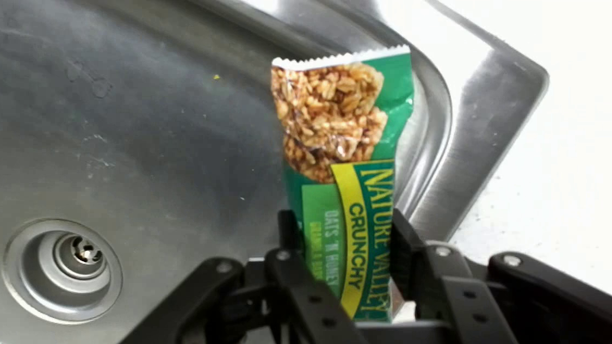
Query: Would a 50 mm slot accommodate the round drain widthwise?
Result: no
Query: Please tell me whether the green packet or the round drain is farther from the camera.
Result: the round drain
